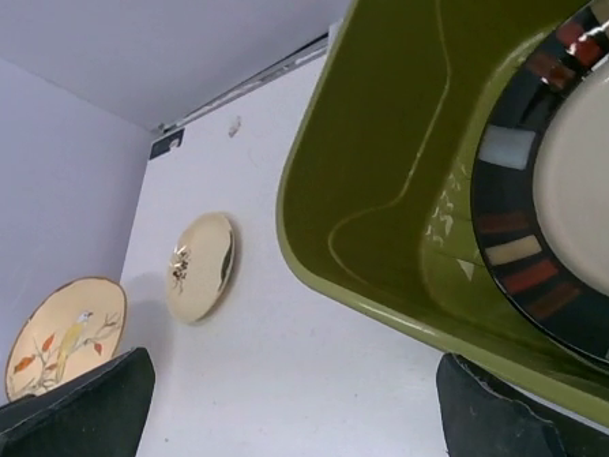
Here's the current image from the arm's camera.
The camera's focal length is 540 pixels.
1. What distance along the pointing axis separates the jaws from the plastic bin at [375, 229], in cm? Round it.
It's 22 centimetres.
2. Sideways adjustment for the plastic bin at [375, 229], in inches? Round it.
Estimate: 2 inches to the right.
